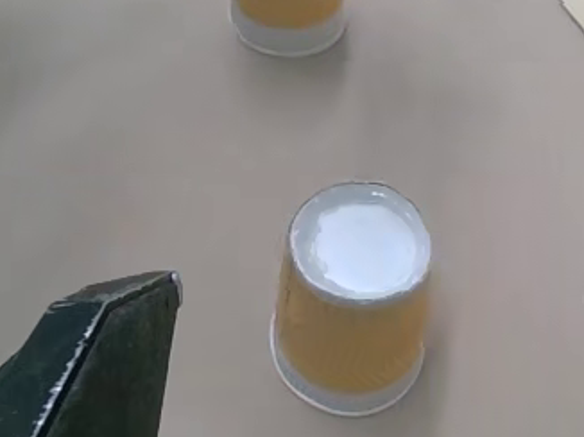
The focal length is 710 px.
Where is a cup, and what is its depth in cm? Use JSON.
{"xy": [348, 325], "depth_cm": 25.1}
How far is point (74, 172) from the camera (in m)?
0.361
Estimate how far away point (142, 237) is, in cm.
34.4
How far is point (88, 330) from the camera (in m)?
0.071
